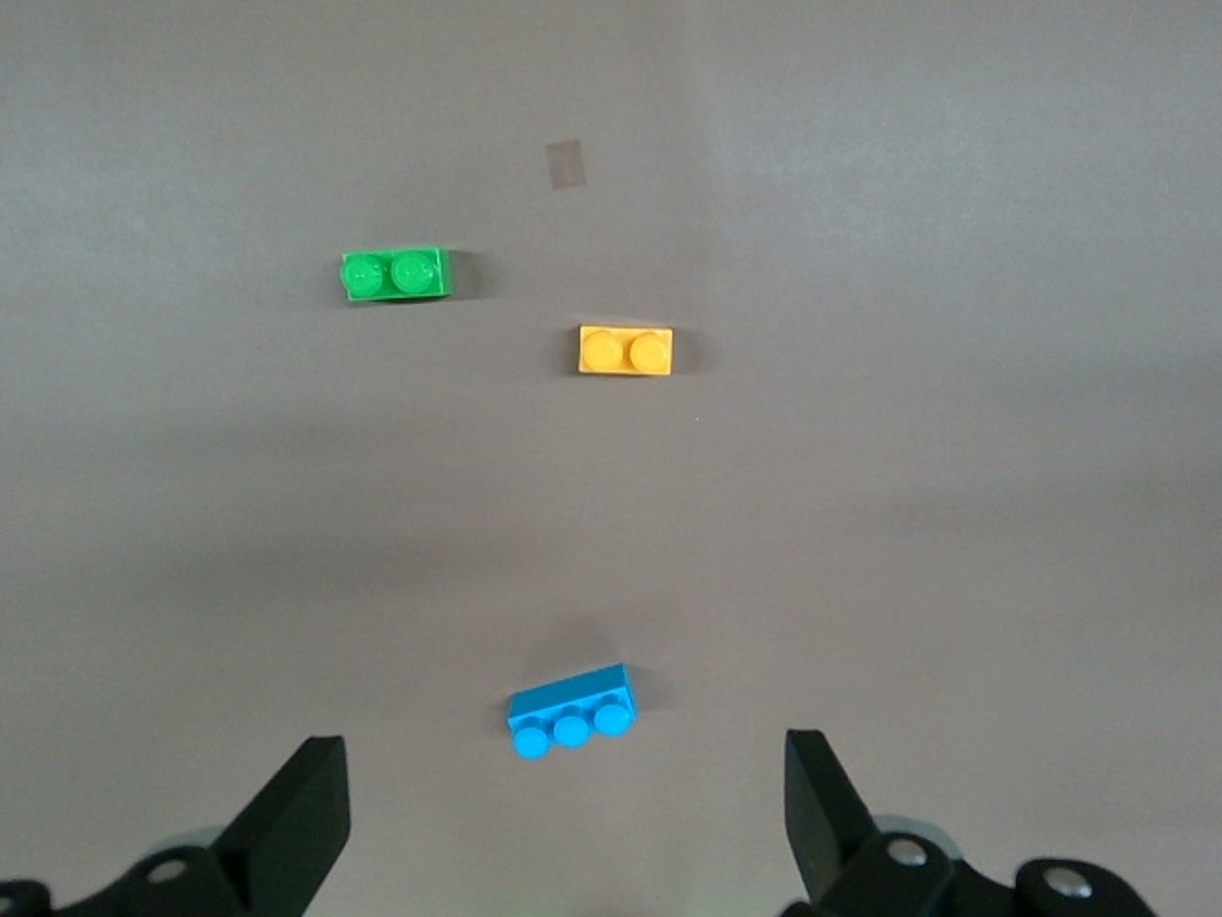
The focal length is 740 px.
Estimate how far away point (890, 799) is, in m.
0.638
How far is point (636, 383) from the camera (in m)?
0.543
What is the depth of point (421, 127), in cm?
49.5
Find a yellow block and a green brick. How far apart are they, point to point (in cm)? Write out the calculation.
Yellow block: at (617, 352), depth ≈ 49.3 cm
Green brick: at (396, 272), depth ≈ 47.3 cm
Difference across the image ≈ 15.0 cm
Depth difference = 49.3 - 47.3 = 2.0 cm
Total distance = sqrt(difference across the image^2 + depth difference^2) = sqrt(15.0^2 + 2.0^2) = 15.1 cm
